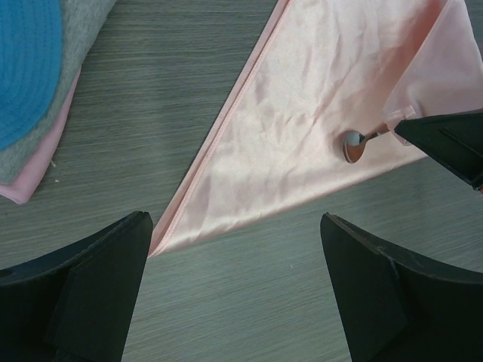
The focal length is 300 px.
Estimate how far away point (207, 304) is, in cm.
32.7
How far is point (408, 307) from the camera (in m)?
0.073
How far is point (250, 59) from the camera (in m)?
0.317
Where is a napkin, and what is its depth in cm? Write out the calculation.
Position in the image: (302, 113)
Edges: (267, 23), (330, 192)
Apparent size = √((330 − 267)² + (192 − 23)²) = 180 px
True size ≈ 20.8 cm
Distance from the camera = focal length × true size ÷ apparent size = 300 × 20.8 ÷ 180 = 34.7 cm
